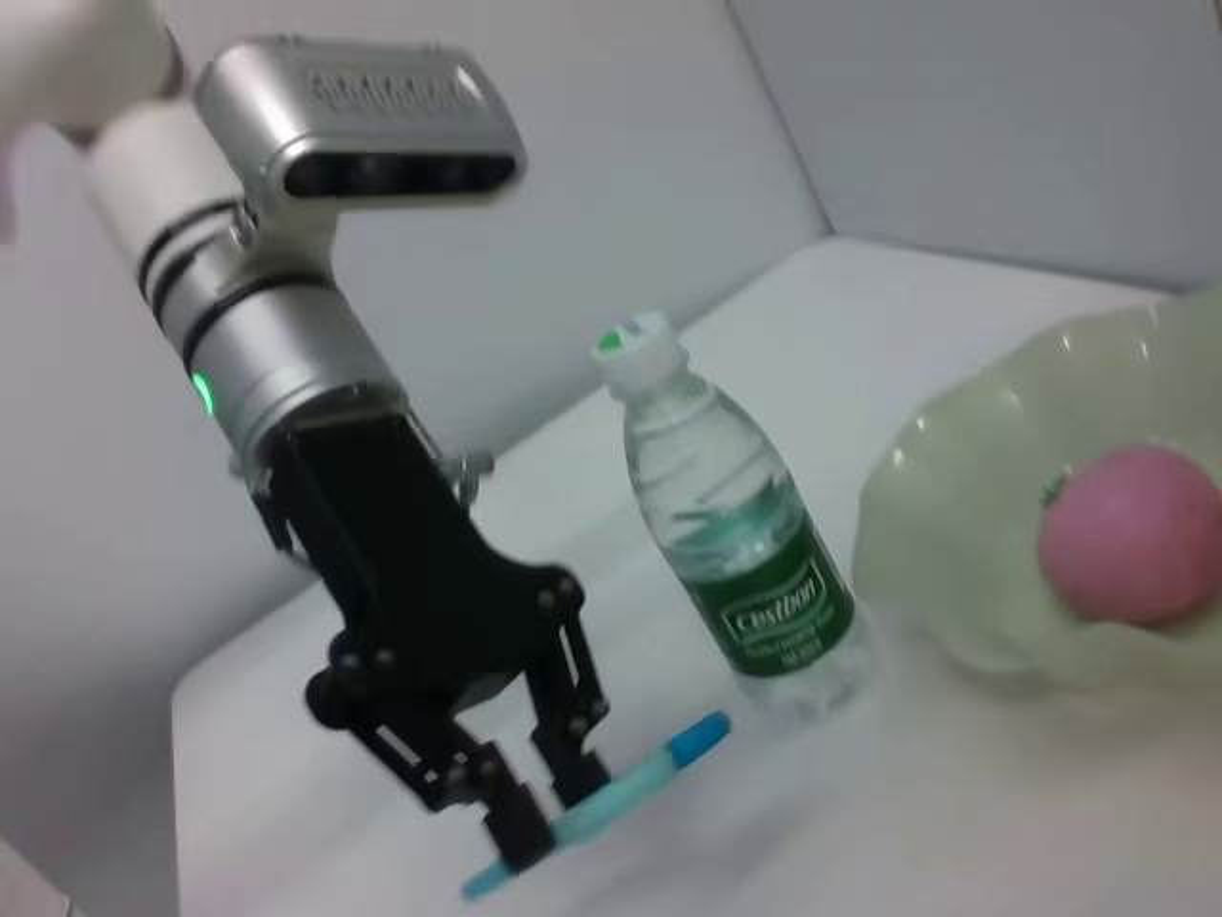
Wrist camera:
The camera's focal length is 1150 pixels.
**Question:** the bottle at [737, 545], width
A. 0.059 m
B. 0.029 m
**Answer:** A

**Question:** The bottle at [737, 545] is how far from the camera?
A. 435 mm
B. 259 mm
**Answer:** A

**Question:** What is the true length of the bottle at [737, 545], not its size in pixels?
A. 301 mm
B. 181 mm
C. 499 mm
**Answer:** B

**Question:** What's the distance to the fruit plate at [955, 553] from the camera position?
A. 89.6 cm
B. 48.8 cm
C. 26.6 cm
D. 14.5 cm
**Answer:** B

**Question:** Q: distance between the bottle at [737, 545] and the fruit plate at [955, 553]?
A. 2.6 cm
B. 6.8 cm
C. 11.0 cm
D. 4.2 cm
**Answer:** C

